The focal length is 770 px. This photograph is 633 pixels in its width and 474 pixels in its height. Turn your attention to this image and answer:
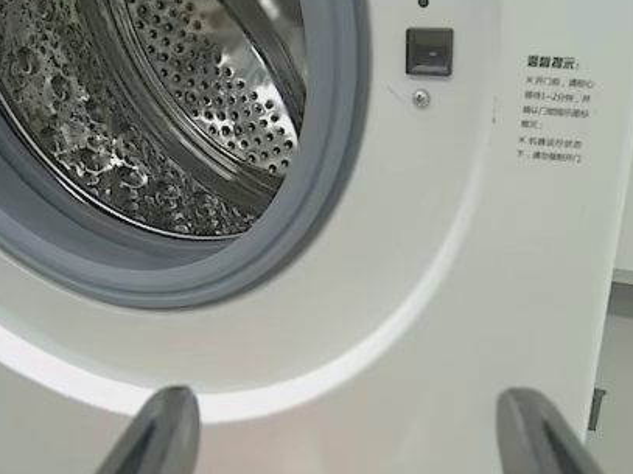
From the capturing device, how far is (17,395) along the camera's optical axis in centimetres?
52.5

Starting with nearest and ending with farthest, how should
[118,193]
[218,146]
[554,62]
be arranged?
1. [554,62]
2. [118,193]
3. [218,146]

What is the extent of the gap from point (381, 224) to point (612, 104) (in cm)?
12.5

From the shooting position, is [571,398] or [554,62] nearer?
[554,62]

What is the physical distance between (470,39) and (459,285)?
0.112m

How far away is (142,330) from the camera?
482mm

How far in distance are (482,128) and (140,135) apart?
47.1 cm

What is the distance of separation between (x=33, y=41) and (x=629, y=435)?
68.4 cm

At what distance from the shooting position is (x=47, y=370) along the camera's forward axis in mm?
513

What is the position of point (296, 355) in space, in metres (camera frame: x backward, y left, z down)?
(-0.444, 0.013, 0.071)

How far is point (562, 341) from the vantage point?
365 millimetres

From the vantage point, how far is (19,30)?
66.2 cm

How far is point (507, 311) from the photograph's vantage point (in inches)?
14.51

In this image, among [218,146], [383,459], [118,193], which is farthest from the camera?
[218,146]

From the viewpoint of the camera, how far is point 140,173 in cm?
71.0

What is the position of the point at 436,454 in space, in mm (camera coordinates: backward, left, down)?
(-420, -67, 124)

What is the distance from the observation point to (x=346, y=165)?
15.26 inches

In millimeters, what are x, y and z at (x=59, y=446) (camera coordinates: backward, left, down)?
(-533, 187, 152)

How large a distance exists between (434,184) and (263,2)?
0.362m

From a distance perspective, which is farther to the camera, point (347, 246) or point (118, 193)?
point (118, 193)

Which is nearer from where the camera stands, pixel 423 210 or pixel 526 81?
pixel 526 81

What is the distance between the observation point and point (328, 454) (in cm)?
44.7

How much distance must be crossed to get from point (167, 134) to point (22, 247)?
0.296m
